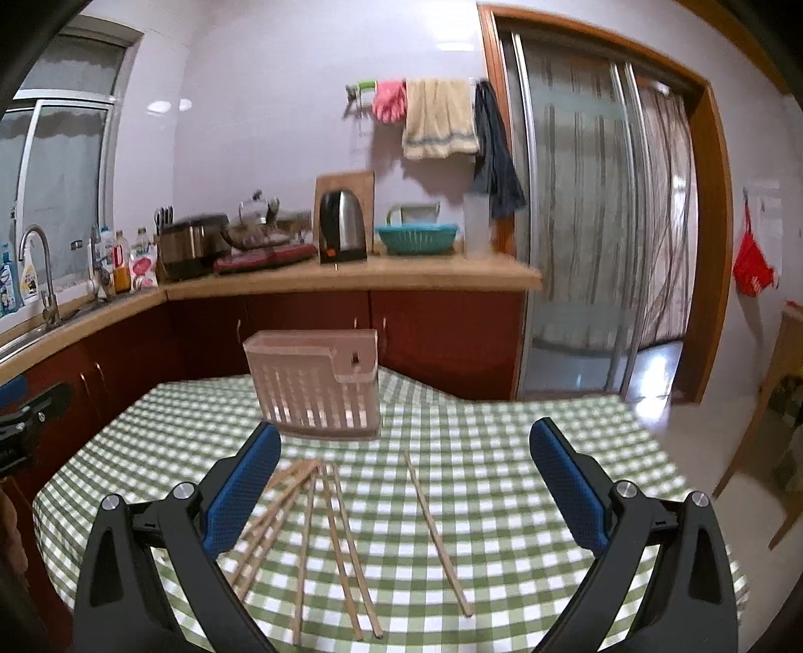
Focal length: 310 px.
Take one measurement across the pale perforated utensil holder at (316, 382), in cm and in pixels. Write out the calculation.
Real size ≈ 15.7 cm
Opposite edges: (311, 330), (312, 436)
Size in pixels = √((312 − 311)² + (436 − 330)²) = 106 px
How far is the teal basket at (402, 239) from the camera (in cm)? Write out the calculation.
Real size ≈ 24.4 cm
Opposite edges: (382, 240), (455, 238)
Size in pixels = √((455 − 382)² + (240 − 238)²) = 73 px
Distance from the camera = focal length × real size / size in pixels = 310 × 24.4 / 73 = 103.6 cm
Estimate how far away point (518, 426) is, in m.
0.45
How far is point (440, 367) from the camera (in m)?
0.78
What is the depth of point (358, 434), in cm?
42.5
